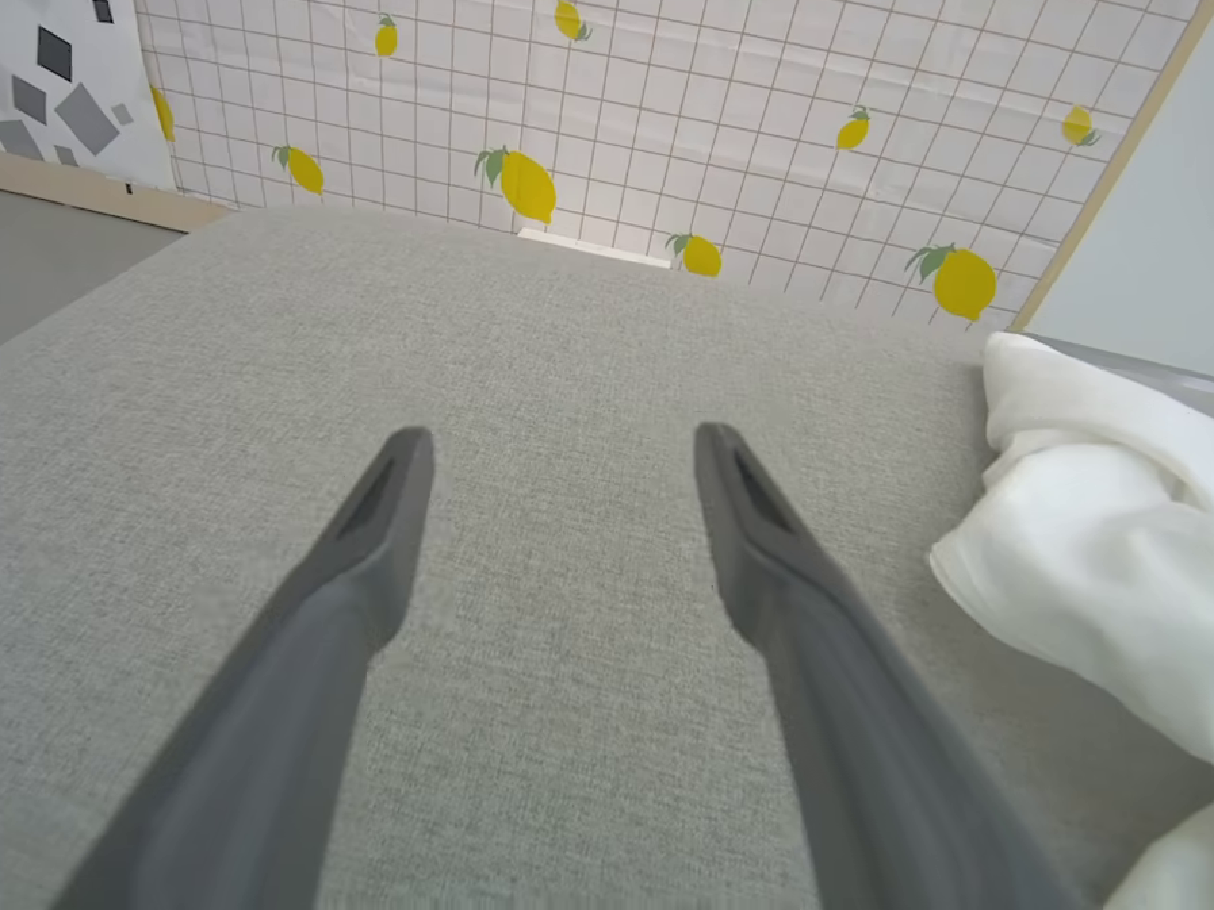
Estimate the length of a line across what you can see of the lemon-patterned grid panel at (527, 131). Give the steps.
Real size ≈ 119.7 cm
Endpoints: (176, 131), (1128, 131)
Size in the image = 1128 − 176 = 952 px
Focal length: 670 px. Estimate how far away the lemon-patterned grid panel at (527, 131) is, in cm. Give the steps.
Distance = focal length × real size / size in the image = 670 × 119.7 / 952 = 84.2 cm
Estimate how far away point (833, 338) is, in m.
0.359
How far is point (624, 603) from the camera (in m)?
0.205
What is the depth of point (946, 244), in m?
0.804
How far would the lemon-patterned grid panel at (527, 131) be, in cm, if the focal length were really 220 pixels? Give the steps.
Distance = focal length × real size / size in the image = 220 × 119.7 / 952 = 27.7 cm
